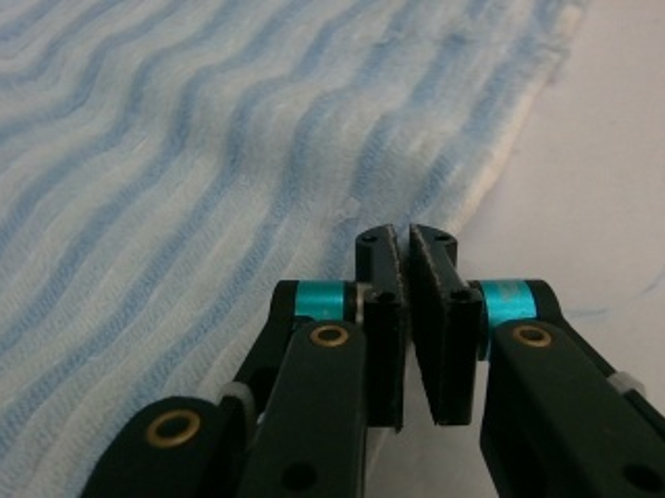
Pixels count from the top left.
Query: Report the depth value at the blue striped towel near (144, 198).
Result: About 11.3 centimetres.
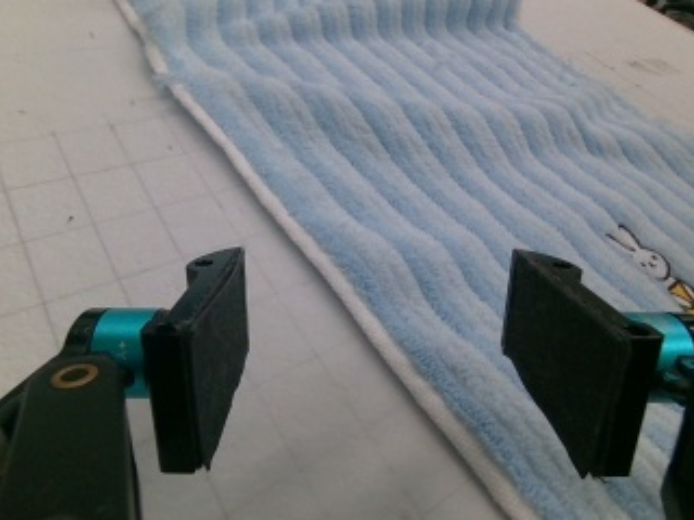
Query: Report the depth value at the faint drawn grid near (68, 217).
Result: About 14.2 centimetres.
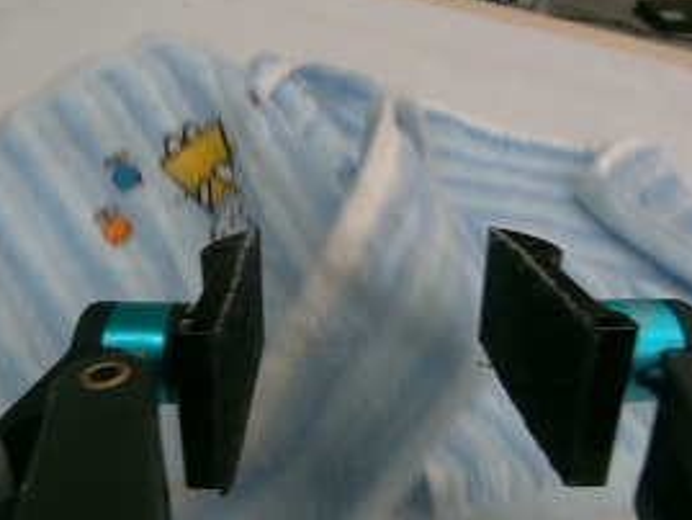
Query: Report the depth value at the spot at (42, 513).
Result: About 4.7 centimetres.
